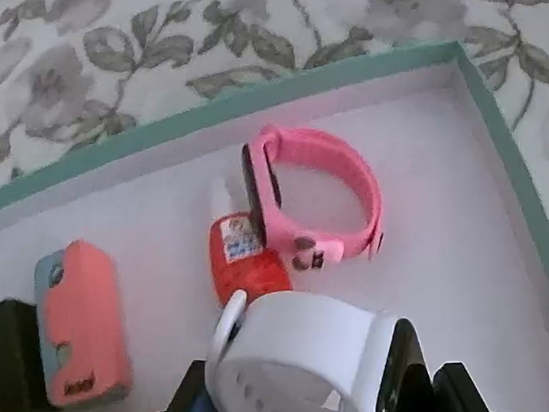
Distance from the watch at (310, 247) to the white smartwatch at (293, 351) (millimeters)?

79

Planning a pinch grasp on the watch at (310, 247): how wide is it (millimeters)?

48

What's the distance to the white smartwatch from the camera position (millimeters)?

91

